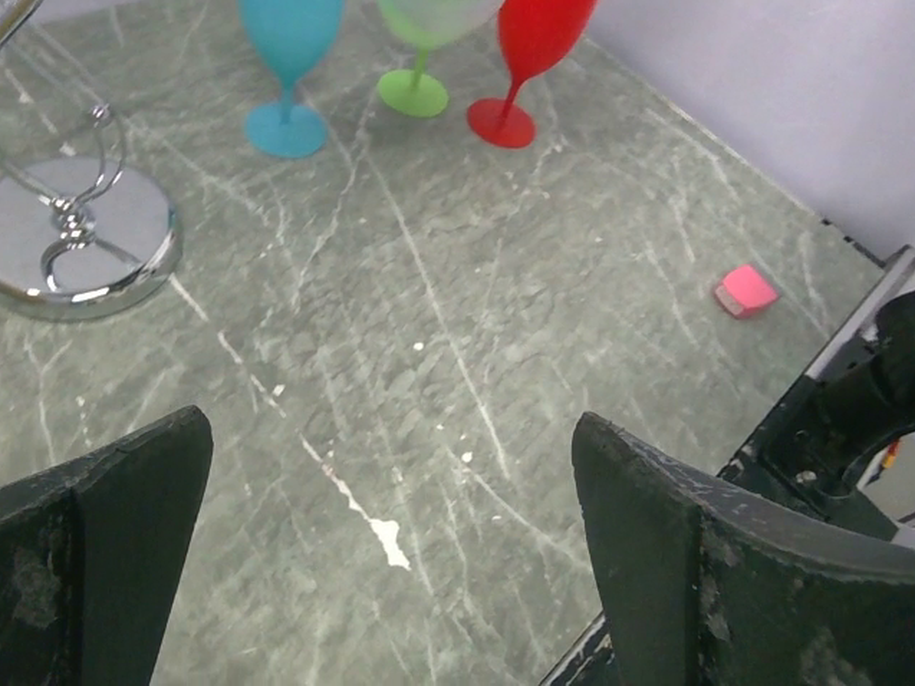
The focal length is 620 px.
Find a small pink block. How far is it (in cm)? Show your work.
Location: (744, 292)
Endpoints: (726, 275), (760, 309)
Apparent span = √((760 - 726)² + (309 - 275)²) = 48 px
True span ≈ 4.2 cm
Distance from the camera = focal length × true span / apparent span = 620 × 4.2 / 48 = 54.2 cm
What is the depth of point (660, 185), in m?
0.646
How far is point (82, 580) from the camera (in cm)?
9.1
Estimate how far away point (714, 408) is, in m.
0.510
